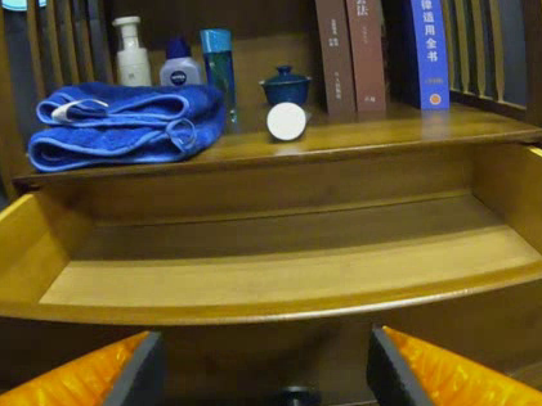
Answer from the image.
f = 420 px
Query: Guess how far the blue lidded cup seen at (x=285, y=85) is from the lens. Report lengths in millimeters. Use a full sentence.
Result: The z-distance from the camera to the blue lidded cup seen at (x=285, y=85) is 553 mm.
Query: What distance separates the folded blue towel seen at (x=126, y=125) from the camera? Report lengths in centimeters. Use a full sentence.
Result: The depth of the folded blue towel seen at (x=126, y=125) is 36.2 cm.
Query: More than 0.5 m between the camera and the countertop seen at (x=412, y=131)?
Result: No
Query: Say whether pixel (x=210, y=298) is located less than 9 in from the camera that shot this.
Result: No
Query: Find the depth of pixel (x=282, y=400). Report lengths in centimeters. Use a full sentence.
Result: Pixel (x=282, y=400) is at a depth of 17.2 cm.
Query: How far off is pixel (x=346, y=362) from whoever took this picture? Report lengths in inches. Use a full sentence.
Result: The z-distance from the camera to pixel (x=346, y=362) is 6.5 in.
